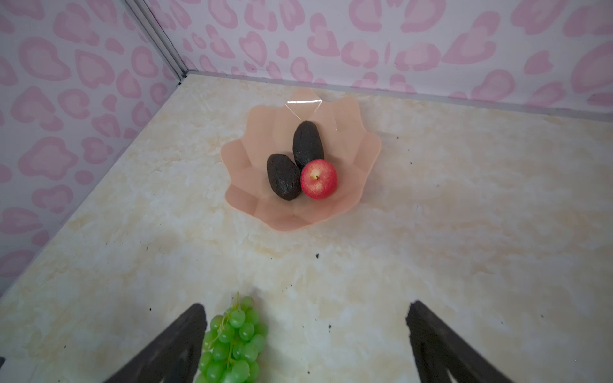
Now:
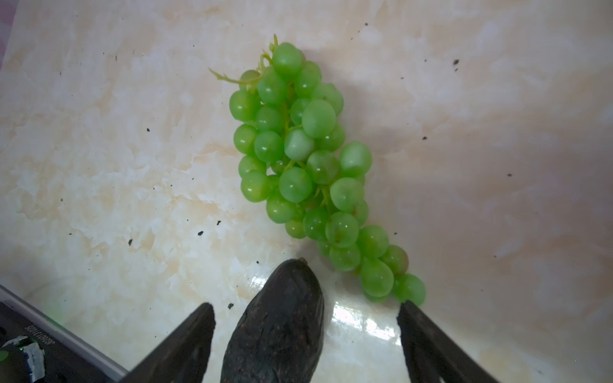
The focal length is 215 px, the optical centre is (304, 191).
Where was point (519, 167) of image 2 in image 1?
out of view
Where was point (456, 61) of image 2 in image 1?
[330, 326]
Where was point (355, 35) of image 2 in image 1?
[284, 289]
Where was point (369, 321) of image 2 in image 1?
out of view
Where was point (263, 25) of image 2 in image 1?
[239, 263]
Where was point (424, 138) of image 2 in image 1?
[308, 372]
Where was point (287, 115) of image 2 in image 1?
[231, 351]
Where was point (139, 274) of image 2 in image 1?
out of view
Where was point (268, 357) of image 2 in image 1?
out of view
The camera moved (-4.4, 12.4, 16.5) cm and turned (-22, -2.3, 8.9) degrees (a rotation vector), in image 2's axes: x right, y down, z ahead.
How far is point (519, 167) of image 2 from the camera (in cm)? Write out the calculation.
In image 1: out of view, so can't triangulate
Estimated depth: about 13.4 cm
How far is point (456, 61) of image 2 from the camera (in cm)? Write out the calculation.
In image 1: (330, 326)
Lens distortion: small, but non-square pixels can throw off triangulation
Estimated depth: about 14.8 cm
